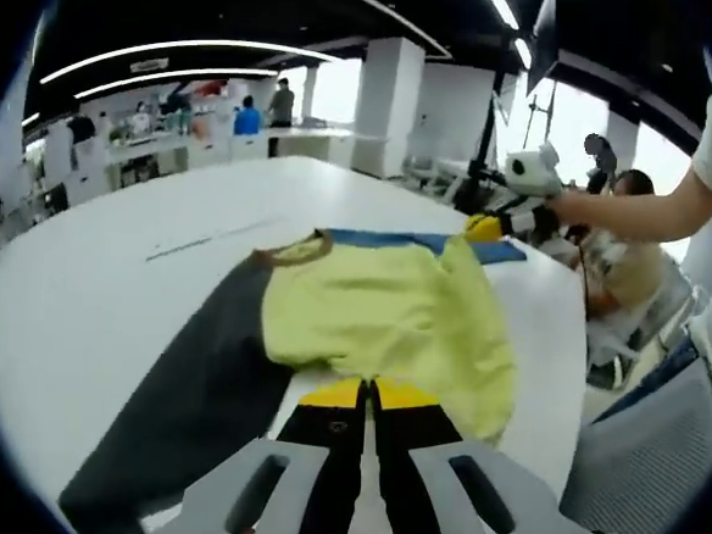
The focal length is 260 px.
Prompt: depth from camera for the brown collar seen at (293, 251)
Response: Roughly 14.7 inches from the viewpoint.

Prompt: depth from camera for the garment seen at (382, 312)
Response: Roughly 11.4 inches from the viewpoint.

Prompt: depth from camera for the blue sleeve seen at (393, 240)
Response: Roughly 17.9 inches from the viewpoint.

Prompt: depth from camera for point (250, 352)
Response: Roughly 8.2 inches from the viewpoint.

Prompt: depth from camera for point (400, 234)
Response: Roughly 18.7 inches from the viewpoint.

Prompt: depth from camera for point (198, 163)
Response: Roughly 70.5 inches from the viewpoint.

